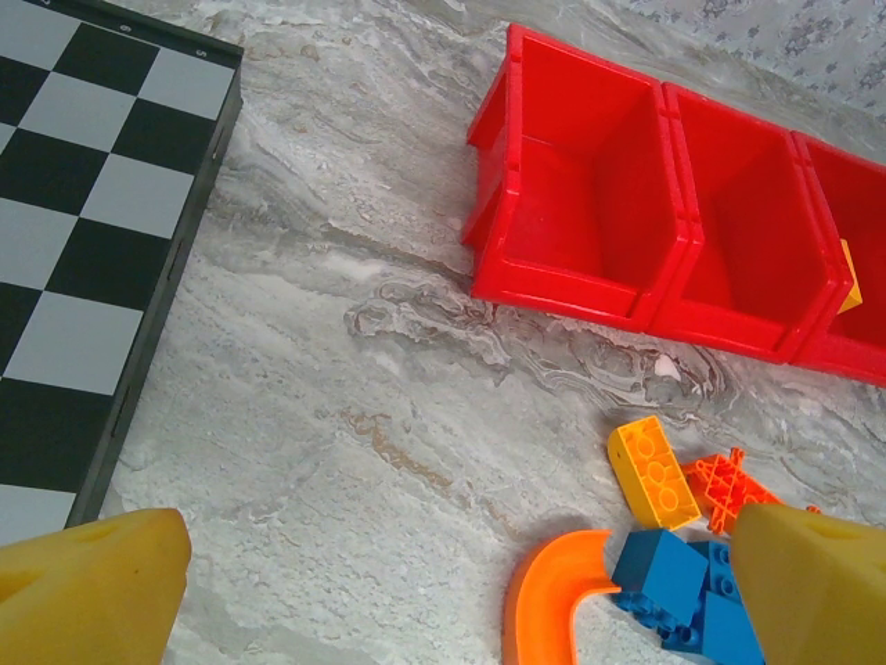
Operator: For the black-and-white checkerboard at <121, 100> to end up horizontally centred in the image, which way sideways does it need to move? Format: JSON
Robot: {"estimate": "right"}
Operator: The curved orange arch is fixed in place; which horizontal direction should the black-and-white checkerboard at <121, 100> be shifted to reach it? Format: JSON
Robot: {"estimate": "right"}
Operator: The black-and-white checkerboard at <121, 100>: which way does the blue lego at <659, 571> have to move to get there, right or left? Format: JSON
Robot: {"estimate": "left"}
